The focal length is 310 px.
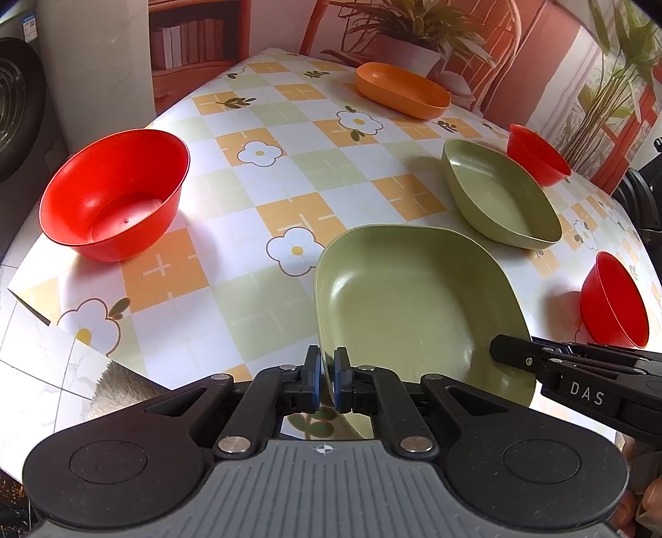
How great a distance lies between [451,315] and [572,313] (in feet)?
0.55

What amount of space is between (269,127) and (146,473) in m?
0.30

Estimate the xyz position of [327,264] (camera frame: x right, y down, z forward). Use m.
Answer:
(0.002, -0.009, 0.186)

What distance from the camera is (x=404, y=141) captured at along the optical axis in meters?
0.32

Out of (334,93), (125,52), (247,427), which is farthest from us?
(125,52)

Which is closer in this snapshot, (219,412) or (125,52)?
(219,412)

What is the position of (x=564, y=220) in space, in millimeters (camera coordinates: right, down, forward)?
(323, -80, 322)

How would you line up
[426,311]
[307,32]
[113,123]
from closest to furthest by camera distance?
[426,311], [307,32], [113,123]

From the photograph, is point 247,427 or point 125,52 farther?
point 125,52

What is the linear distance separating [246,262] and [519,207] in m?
0.31

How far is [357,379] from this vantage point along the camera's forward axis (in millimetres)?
108

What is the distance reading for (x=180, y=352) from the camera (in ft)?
0.54

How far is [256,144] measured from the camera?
265 millimetres

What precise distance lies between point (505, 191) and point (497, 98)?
0.37 m

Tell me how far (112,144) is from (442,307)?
27.9 cm

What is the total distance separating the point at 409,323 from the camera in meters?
0.20

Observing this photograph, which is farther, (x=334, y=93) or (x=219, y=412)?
(x=334, y=93)

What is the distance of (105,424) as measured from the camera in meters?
0.06

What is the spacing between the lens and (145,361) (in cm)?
15.8

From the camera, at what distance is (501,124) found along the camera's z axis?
21.84 inches

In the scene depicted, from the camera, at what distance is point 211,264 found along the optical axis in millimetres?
199

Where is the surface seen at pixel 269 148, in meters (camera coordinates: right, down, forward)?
(-0.050, -0.120, 0.264)

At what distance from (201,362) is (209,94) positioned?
312 mm
